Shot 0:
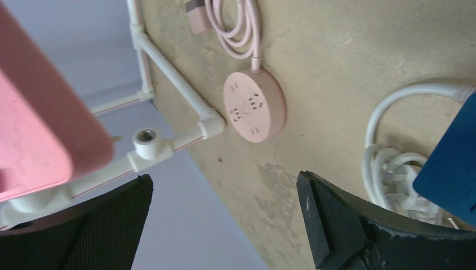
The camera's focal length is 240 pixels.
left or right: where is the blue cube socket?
Right.

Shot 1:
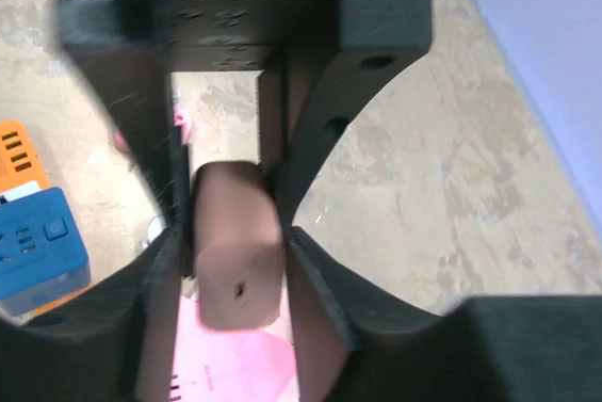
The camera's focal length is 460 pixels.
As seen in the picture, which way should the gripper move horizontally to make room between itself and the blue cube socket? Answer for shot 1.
Right.

